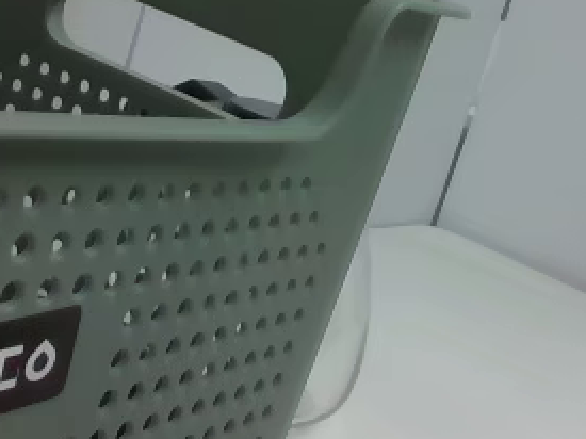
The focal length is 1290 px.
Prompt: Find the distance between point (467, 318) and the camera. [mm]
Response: About 790 mm.

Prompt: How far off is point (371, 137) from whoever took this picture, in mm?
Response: About 364 mm.

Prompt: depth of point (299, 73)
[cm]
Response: About 43.1 cm.

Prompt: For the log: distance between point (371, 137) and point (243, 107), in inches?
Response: About 7.0 in.

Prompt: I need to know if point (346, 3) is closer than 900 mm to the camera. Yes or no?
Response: Yes.

